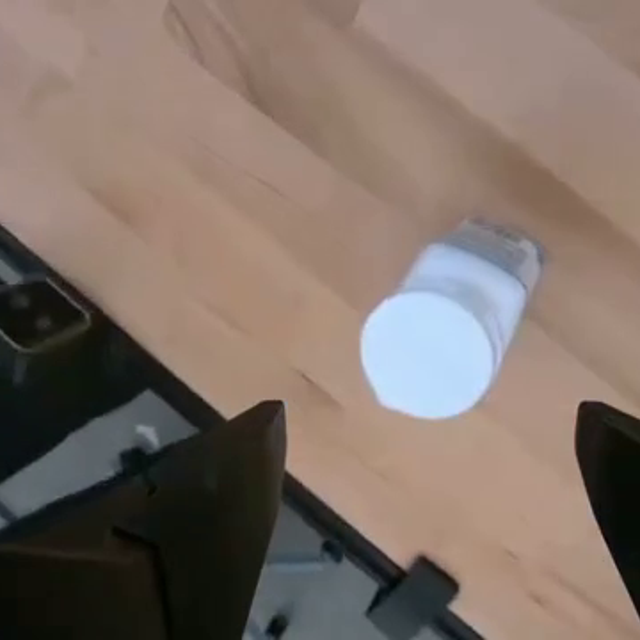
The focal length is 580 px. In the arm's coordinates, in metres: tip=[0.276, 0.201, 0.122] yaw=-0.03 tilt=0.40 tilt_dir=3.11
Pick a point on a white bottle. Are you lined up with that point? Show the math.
White bottle: at (441, 328)
Where the gripper would land: (495, 333)
Offset right in the picture ≈ -0.013 m
Offset up in the picture ≈ 0.002 m
Picture right, in the arm's axes = (cos(yaw), sin(yaw)) = (cos(-0.03), sin(-0.03)) = (1.000, -0.030)
Picture up, in the arm's axes = (-sin(yaw), cos(yaw)) = (0.030, 1.000)
Move = offset right × picture right + offset up × picture up = -0.013 × (1.000, -0.030) + 0.002 × (0.030, 1.000) = (-0.013, 0.002) m
New position = tip + move = (0.276, 0.201) + (-0.013, 0.002) = (0.263, 0.203) m
Length of the move = √((-0.013)² + 0.002²) = 0.013 m
Lined up (within 0.02 m)? 0.013 < 0.02, so yes
